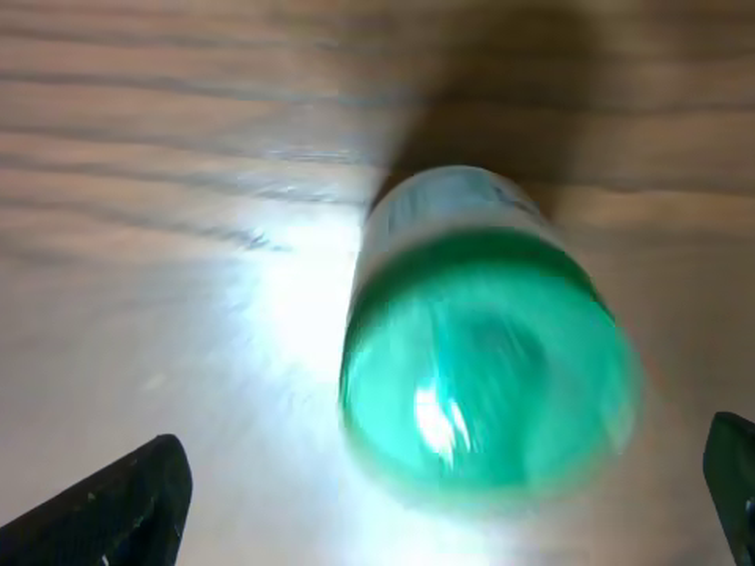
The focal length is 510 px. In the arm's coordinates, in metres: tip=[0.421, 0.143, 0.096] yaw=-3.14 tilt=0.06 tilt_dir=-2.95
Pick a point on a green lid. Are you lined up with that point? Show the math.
Green lid: at (489, 370)
Where the gripper would land: (429, 413)
Offset right in the picture ≈ 0.013 m
Offset up in the picture ≈ 0.011 m
Picture right, in the arm's axes = (cos(yaw), sin(yaw)) = (cos(-3.14), sin(-3.14)) = (-1.000, -0.002)
Picture up, in the arm's axes = (-sin(yaw), cos(yaw)) = (0.002, -1.000)
Move = offset right · picture right + offset up · picture up = 0.013 · (-1.000, -0.002) + 0.011 · (0.002, -1.000) = (-0.013, -0.011) m
Goal = tip + move = (0.421, 0.143) + (-0.013, -0.011) = (0.408, 0.132) m
Length of the move = √((-0.013)² + (-0.011)²) = 0.017 m
Lined up (within 0.02 m)? 0.017 < 0.02, so yes
